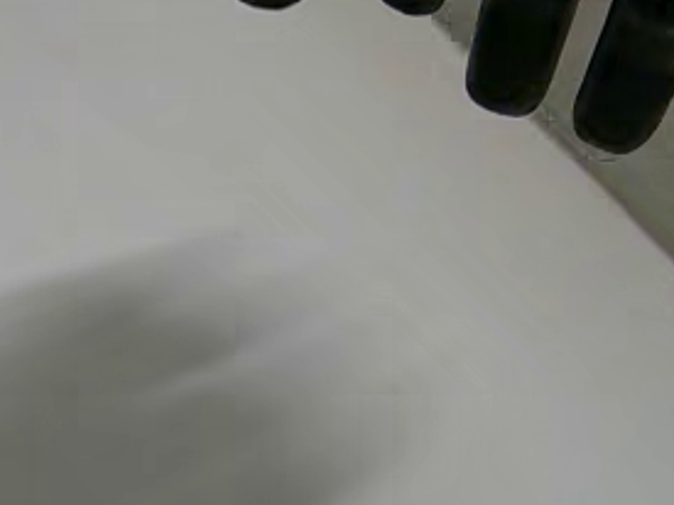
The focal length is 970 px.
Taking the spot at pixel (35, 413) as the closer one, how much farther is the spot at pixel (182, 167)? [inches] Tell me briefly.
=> Around 4.6 inches deeper.
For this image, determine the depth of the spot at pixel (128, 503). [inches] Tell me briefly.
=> Depth: 8.4 inches.
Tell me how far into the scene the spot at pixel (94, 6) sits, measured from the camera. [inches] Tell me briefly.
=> Somewhere near 15.0 inches.
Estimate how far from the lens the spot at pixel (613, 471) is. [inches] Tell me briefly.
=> Depth: 14.8 inches.
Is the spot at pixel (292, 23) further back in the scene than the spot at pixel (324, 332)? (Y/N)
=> Y.
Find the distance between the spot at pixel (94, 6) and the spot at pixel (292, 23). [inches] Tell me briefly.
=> It comes to 5.2 inches.
